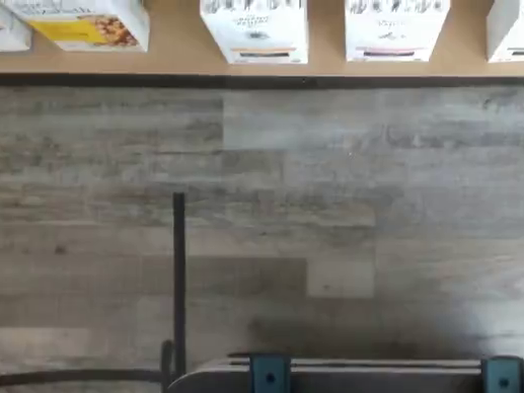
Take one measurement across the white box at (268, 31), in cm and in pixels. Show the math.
Actual span ≈ 12.4 cm
Edges: (211, 31), (307, 31)
Apparent span = 307 − 211 = 96 px
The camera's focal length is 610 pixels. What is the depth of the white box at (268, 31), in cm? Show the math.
Depth = focal length × actual span ÷ apparent span = 610 × 12.4 ÷ 96 = 78.8 cm
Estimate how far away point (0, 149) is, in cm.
101.7
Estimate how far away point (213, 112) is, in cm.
99.3
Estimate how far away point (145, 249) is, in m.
0.99
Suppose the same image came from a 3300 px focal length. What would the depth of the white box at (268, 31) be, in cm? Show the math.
Depth = focal length × actual span ÷ apparent span = 3300 × 12.4 ÷ 96 = 426.2 cm
